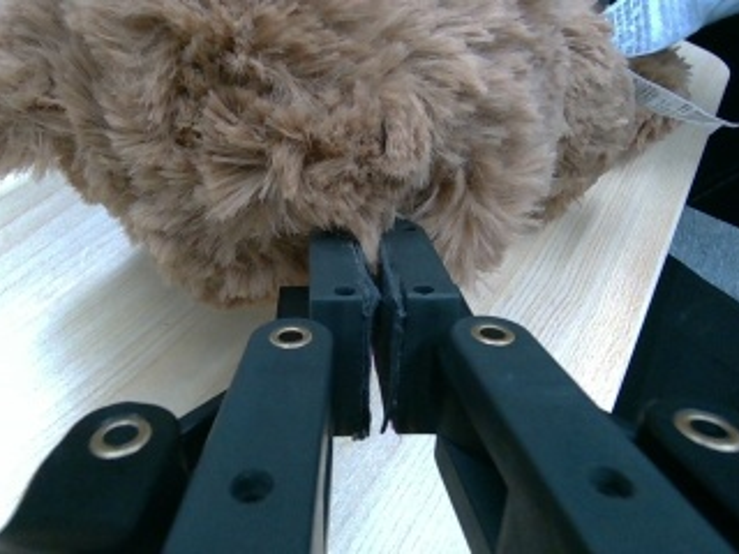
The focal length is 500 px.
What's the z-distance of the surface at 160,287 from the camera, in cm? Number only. 17.5
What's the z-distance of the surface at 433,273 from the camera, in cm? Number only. 9.3
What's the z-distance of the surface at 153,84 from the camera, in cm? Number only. 9.6
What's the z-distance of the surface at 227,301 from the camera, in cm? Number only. 13.1
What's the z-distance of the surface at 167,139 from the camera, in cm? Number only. 10.1
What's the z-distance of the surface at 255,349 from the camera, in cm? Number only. 7.3
